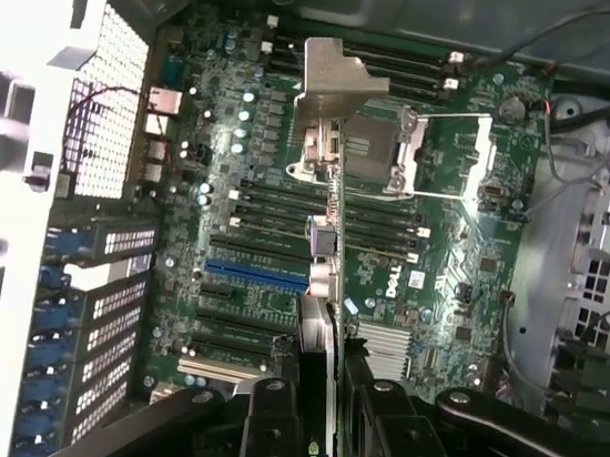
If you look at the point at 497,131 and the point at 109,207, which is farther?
the point at 497,131

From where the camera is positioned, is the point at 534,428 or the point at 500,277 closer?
the point at 534,428

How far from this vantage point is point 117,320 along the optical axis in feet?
0.973

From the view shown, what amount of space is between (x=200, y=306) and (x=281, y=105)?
6.83 inches

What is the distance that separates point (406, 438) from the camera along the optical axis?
0.277 ft

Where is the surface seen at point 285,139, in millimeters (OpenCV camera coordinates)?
(-16, -71, 348)

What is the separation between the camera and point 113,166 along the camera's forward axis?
29.0 centimetres

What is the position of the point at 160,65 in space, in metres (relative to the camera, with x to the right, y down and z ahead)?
(-0.111, -0.124, 0.330)

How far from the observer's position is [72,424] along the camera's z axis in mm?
258

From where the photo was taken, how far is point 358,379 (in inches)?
4.71

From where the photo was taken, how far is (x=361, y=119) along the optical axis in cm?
34.6

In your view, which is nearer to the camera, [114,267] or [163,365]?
[114,267]

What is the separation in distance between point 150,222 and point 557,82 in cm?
34.2

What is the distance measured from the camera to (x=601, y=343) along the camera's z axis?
1.068 ft

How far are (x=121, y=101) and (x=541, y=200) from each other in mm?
325

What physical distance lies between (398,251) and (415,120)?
10.3 cm

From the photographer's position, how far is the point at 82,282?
24.7cm

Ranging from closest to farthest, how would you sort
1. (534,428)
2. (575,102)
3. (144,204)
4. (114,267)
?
(534,428), (114,267), (144,204), (575,102)

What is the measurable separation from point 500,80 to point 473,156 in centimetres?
6.4

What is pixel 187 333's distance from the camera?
0.354 meters

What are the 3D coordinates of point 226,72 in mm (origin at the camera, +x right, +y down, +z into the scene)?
(-63, -125, 347)

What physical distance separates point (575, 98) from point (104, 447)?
1.346ft

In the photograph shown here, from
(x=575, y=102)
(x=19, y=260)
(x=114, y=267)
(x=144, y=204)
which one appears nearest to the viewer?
(x=19, y=260)
